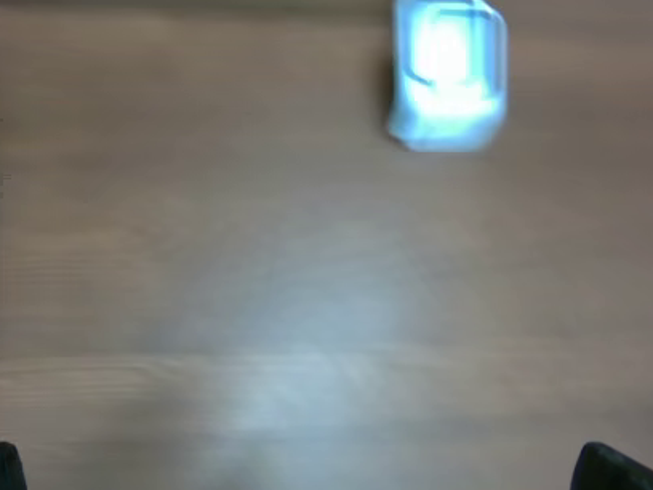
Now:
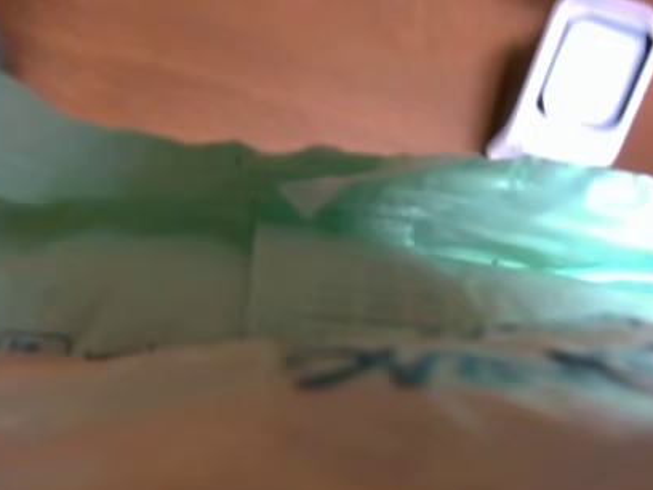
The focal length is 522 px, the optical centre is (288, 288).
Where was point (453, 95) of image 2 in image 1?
[347, 100]
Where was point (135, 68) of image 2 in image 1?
[79, 154]
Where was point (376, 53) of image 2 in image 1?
[275, 87]
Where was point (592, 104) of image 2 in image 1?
[454, 67]
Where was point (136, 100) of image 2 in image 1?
[89, 179]
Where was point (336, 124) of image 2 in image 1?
[262, 148]
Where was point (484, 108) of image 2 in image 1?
[374, 102]
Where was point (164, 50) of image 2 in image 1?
[100, 134]
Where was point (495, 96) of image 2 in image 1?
[379, 92]
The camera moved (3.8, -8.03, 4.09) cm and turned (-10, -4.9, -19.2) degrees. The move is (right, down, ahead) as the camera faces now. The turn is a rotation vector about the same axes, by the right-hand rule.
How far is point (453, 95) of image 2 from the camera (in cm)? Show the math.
Match in image 1: (347, 100)
Lens distortion: small
With the camera's turn undone = (347, 100) rotated by (10, 4.9, 19.2) degrees = (480, 28)
Disparity in y = 28 − 95 = -67 px
Pixels from centre = 28 − 288 = -260 px
Depth = (focal length × move down − pixels from centre × move ahead) / disparity = (522 × (-8.03) − (-260) × 4.09) / (-67) = (-4191.66 − (-1063.4)) / (-67) = -3128.26 / (-67) = 46.7 cm
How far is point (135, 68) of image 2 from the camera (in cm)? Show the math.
Match in image 1: (79, 154)
Lens distortion: small
With the camera's turn undone = (79, 154) rotated by (10, 4.9, 19.2) degrees = (188, -1)
Disparity in y = -1 − 68 = -69 px
Pixels from centre = -1 − 288 = -289 px
Depth = (focal length × move down − pixels from centre × move ahead) / disparity = (522 × (-8.03) − (-289) × 4.09) / (-69) = (-4191.66 − (-1182.01)) / (-69) = -3009.65 / (-69) = 43.6 cm
